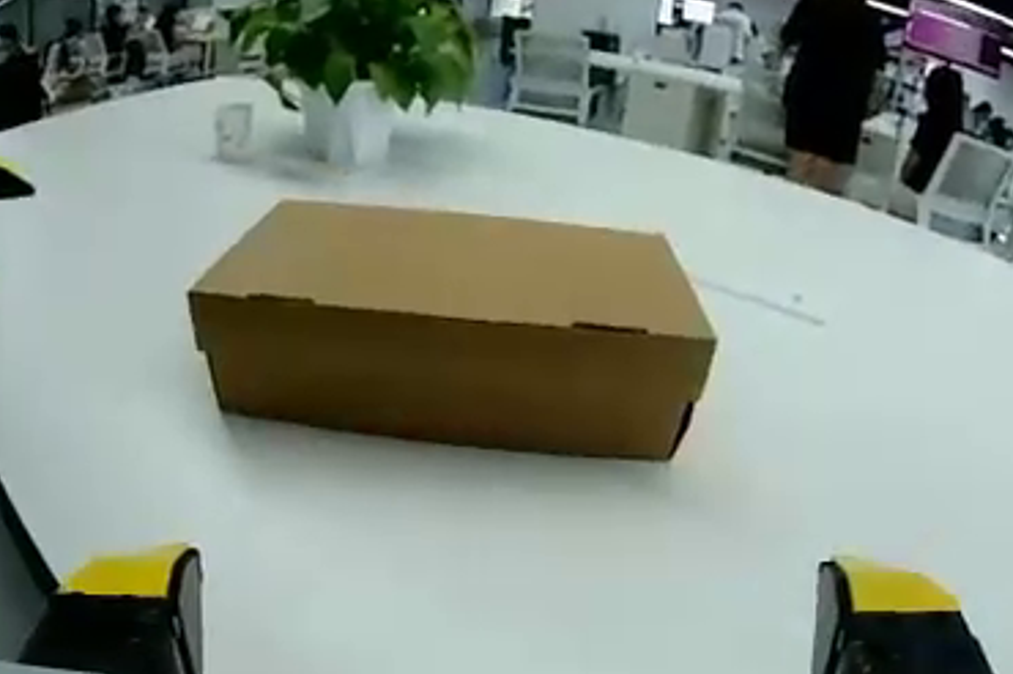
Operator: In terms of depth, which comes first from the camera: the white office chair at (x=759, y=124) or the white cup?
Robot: the white cup
